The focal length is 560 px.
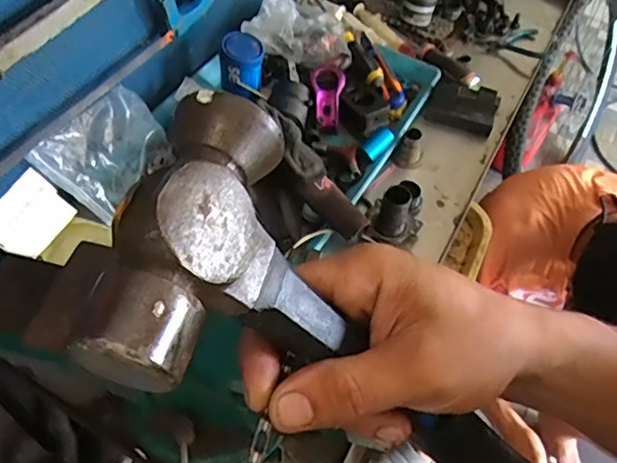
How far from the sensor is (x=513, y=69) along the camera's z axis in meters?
0.910

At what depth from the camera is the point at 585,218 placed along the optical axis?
2.679 feet

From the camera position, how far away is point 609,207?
81.3 centimetres

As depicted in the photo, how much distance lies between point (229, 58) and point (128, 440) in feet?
1.519

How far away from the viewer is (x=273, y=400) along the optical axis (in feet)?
0.702

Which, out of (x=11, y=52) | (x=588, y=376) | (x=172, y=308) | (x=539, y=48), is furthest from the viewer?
(x=539, y=48)

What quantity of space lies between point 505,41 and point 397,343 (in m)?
0.848

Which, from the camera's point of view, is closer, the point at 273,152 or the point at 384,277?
the point at 273,152

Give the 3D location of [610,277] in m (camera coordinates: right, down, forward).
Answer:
(0.348, 0.053, 0.642)

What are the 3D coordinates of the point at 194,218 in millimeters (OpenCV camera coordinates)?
(-36, -4, 174)

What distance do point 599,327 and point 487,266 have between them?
24.26 inches

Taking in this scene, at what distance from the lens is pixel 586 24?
2.228 meters

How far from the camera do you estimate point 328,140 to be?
78.7 centimetres

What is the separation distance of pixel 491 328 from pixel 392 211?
15.77 inches

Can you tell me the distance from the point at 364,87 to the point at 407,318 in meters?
0.597

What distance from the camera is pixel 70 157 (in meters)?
0.612

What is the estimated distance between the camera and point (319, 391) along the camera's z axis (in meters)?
0.214

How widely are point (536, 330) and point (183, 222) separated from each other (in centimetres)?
17.3

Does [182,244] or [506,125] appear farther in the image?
[506,125]

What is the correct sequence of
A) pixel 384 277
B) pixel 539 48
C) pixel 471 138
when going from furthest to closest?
pixel 539 48 → pixel 471 138 → pixel 384 277

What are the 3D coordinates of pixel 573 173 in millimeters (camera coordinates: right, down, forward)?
(411, -90, 863)

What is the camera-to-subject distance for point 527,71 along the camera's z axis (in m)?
0.905
